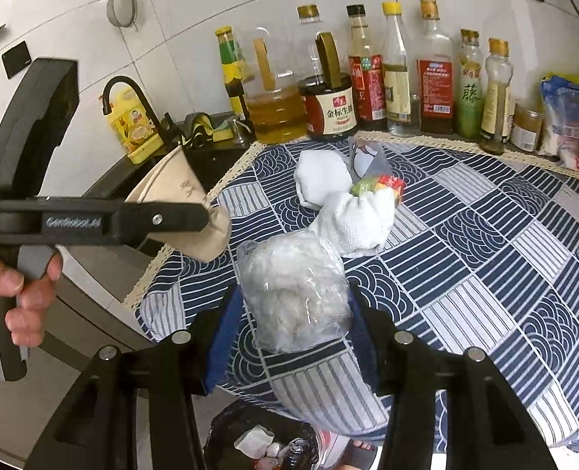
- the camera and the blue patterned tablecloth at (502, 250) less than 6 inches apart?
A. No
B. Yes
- A
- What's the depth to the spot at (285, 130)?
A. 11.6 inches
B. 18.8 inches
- B
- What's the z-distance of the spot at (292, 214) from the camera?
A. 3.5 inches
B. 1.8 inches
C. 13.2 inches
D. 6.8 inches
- C
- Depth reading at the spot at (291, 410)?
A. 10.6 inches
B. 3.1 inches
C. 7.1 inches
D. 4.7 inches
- C
